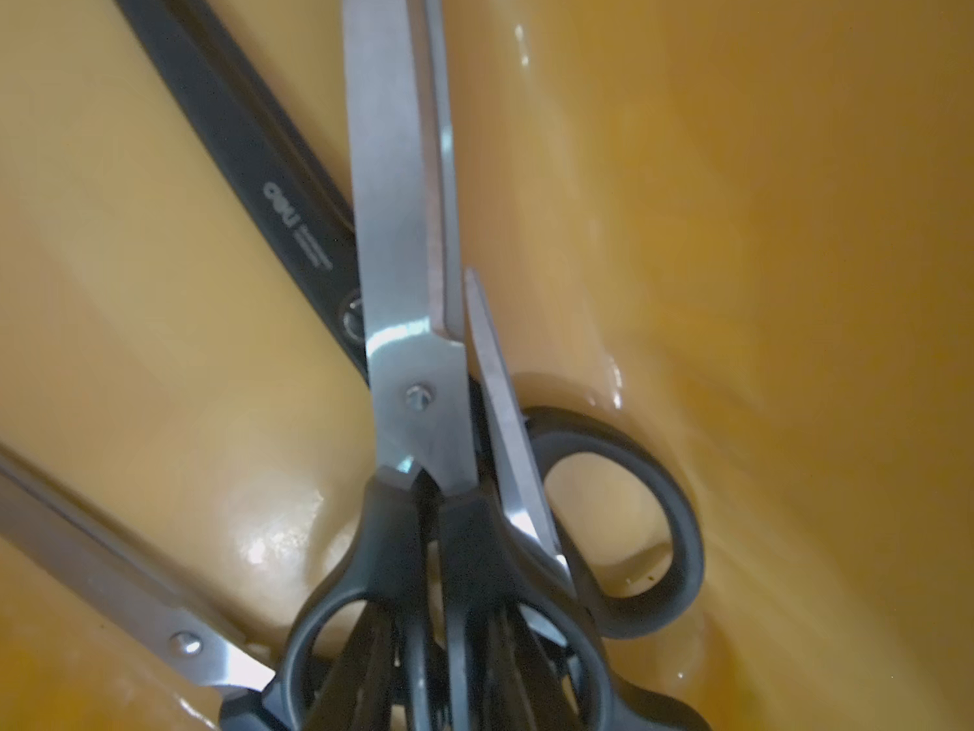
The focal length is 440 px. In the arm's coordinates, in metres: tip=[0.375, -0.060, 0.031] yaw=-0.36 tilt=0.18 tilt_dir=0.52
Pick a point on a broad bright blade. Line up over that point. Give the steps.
Broad bright blade: pixel (8, 495)
Where the gripper would land: (445, 604)
Offset right in the picture ≈ -0.087 m
Offset up in the picture ≈ 0.025 m
Picture right, in the arm's axes = (cos(yaw), sin(yaw)) = (cos(-0.36), sin(-0.36)) = (0.936, -0.352)
Picture up, in the arm's axes = (-sin(yaw), cos(yaw)) = (0.352, 0.936)
Move = offset right × picture right + offset up × picture up = -0.087 × (0.936, -0.352) + 0.025 × (0.352, 0.936) = (-0.073, 0.054) m
Goal = tip + move = (0.375, -0.060) + (-0.073, 0.054) = (0.302, -0.006) m
Length of the move = √((-0.073)² + 0.054²) = 0.091 m
Lined up before the move (within 0.02 m)? 0.091 ≥ 0.02, so no
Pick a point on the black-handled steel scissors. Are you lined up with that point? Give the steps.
Black-handled steel scissors: pixel (290, 197)
Where the gripper would land: (445, 604)
Offset right in the picture ≈ -0.025 m
Offset up in the picture ≈ 0.078 m
Picture right, in the arm's axes = (cos(yaw), sin(yaw)) = (cos(-0.36), sin(-0.36)) = (0.936, -0.352)
Picture up, in the arm's axes = (-sin(yaw), cos(yaw)) = (0.352, 0.936)
Move = offset right × picture right + offset up × picture up = -0.025 × (0.936, -0.352) + 0.078 × (0.352, 0.936) = (0.004, 0.082) m
Goal = tip + move = (0.375, -0.060) + (0.004, 0.082) = (0.379, 0.022) m
Length of the move = √(0.004² + 0.082²) = 0.082 m
Lined up (within 0.02 m)? 0.082 ≥ 0.02, so no
